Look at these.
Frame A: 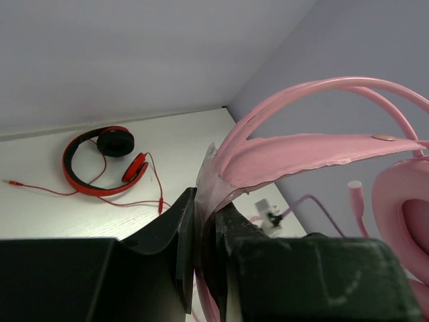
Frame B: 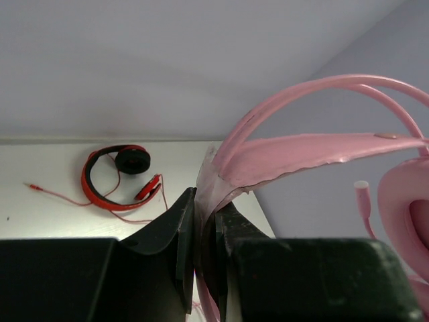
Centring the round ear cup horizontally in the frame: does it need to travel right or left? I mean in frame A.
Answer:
right
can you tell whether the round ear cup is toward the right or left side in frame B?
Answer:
left
